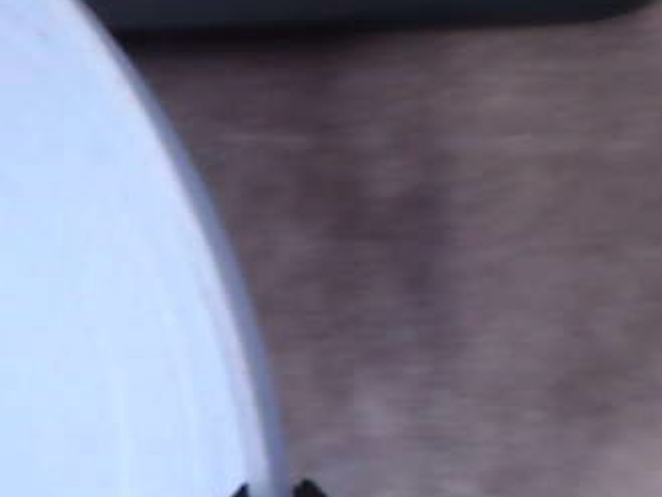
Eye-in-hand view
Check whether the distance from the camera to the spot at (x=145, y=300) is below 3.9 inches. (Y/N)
N.
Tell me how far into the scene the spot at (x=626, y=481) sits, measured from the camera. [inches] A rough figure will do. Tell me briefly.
Looks like 7 inches.
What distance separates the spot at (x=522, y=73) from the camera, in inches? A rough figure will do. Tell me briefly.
Estimated at 8 inches.
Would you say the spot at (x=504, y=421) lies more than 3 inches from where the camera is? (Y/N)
Y.
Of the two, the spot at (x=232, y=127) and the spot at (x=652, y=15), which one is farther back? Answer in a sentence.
The spot at (x=232, y=127) is further away.
